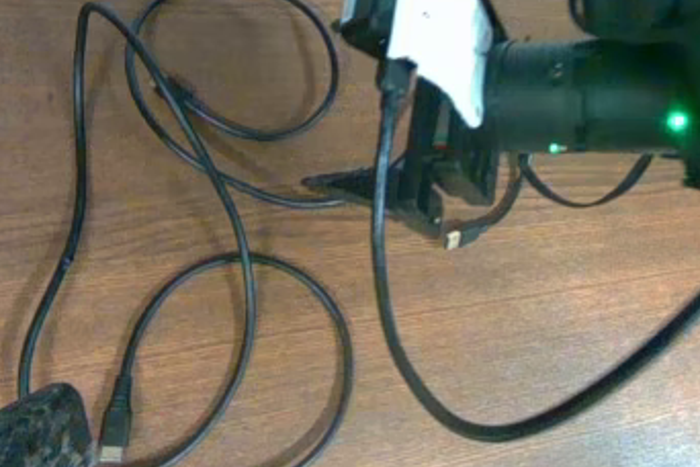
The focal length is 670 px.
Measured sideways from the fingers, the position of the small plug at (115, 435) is 16.9 cm to the left.
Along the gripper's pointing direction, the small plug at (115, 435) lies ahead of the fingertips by 19.7 cm.
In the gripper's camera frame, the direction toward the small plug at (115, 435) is down.
